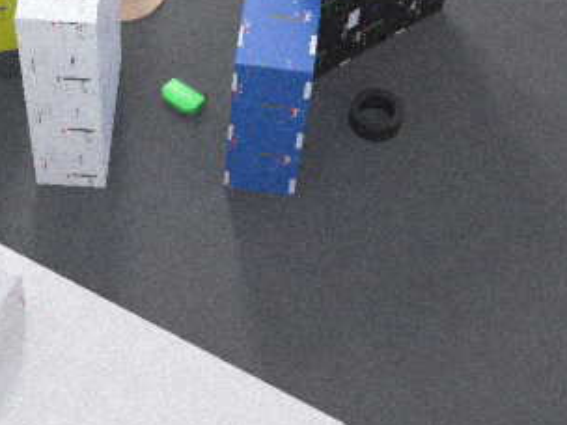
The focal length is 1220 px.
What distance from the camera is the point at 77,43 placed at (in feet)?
3.053

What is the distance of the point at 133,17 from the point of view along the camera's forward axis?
1202 mm

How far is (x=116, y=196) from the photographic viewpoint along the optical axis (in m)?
1.085

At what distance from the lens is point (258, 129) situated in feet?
3.372

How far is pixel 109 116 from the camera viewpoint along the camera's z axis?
3.544 feet

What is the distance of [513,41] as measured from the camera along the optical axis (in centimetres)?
122.9

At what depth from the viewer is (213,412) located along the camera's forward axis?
0.592 meters

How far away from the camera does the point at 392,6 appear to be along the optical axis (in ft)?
3.858
